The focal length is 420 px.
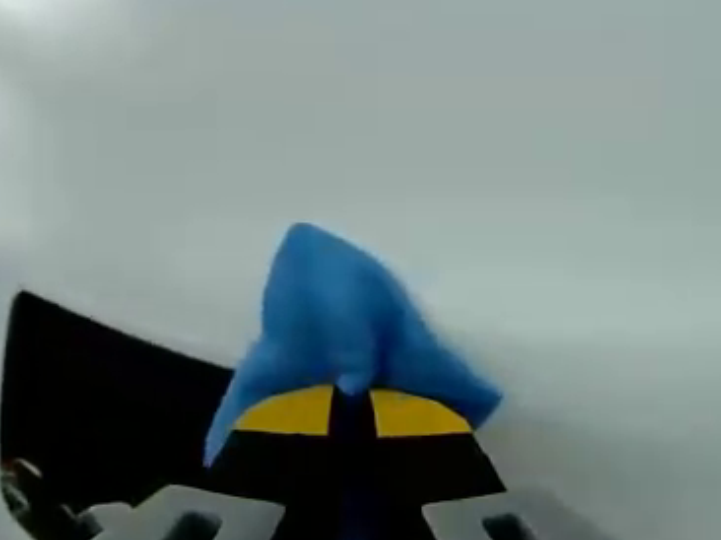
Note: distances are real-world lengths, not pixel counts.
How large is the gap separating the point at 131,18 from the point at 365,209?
23.1 centimetres

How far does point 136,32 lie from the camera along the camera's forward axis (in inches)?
8.39

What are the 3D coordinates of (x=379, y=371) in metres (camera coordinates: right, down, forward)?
(0.006, 0.030, 0.118)

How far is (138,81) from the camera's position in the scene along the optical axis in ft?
0.66

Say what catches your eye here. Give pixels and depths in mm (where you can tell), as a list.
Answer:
- cloth (341, 316): 119 mm
- mirror (95, 399)

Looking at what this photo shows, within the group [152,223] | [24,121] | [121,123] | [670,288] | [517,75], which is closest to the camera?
[670,288]

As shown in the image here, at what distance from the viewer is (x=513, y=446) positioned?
12.6cm

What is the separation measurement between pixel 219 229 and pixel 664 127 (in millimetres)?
191

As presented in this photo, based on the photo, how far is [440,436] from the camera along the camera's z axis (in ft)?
0.29

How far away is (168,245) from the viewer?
17.2 cm

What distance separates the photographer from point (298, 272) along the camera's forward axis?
4.94 inches

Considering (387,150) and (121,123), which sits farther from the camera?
(121,123)

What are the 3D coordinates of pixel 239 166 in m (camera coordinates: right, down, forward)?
(-0.052, -0.044, 0.170)

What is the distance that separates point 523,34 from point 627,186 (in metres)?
0.08

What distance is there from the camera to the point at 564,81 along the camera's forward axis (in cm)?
14.2

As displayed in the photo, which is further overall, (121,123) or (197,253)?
(121,123)

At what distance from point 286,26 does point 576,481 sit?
235 mm

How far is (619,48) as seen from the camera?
0.452 feet
